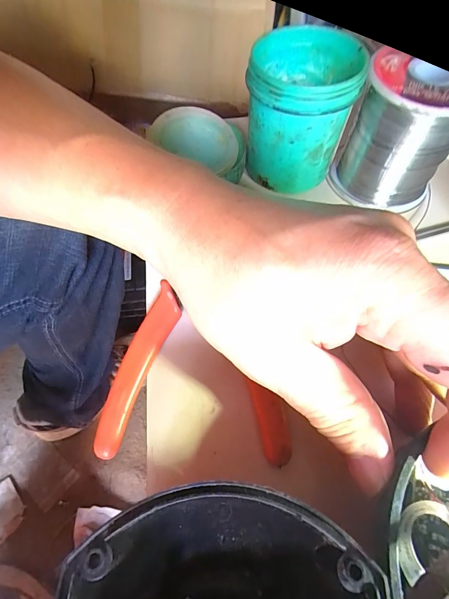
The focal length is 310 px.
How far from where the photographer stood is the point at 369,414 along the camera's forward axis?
105mm

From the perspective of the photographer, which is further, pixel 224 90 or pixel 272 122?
pixel 224 90

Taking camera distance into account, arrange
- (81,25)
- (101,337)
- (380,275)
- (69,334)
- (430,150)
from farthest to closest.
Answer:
(81,25)
(101,337)
(69,334)
(430,150)
(380,275)

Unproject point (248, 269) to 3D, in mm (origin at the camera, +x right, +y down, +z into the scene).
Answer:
(7, -9, 95)

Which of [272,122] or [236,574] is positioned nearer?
[236,574]

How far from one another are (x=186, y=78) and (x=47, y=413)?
0.550 m

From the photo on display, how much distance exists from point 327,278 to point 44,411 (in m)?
0.468

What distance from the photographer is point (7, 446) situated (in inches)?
21.78

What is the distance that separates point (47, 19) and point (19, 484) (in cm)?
83.4

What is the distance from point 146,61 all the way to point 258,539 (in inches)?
23.60

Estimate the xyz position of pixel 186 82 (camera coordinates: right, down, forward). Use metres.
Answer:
(-0.063, -0.362, 0.521)

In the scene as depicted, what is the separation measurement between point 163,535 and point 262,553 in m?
0.037

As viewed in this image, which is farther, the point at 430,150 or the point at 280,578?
the point at 430,150

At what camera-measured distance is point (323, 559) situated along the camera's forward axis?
0.102m

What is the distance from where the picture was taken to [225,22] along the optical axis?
411 mm

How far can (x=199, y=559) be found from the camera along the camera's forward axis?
0.386ft

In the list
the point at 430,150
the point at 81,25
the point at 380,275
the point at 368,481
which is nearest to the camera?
the point at 380,275

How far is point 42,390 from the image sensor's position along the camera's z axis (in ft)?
1.367

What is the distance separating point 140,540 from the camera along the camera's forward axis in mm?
103

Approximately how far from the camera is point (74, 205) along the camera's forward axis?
0.450 feet

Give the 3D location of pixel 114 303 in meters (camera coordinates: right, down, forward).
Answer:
(-0.129, 0.005, 0.369)

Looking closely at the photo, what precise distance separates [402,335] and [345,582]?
67mm

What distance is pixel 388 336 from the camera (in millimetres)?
86
